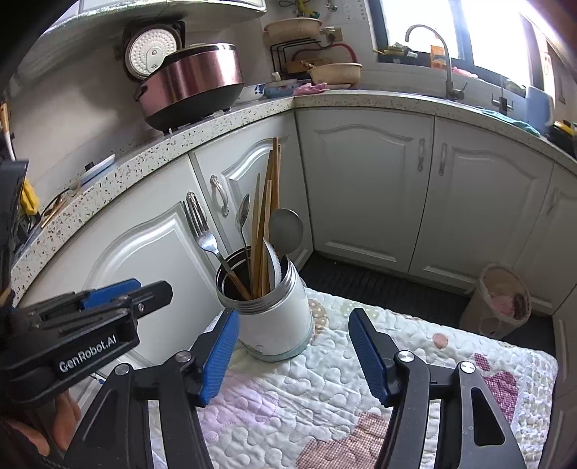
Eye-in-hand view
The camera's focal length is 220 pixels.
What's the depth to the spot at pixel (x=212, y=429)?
205 millimeters
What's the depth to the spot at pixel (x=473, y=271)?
673 millimeters
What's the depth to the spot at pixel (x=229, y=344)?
99 millimeters
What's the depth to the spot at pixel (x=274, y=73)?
657 millimeters
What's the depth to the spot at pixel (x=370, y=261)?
941 millimeters
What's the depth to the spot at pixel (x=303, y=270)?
1046 millimeters
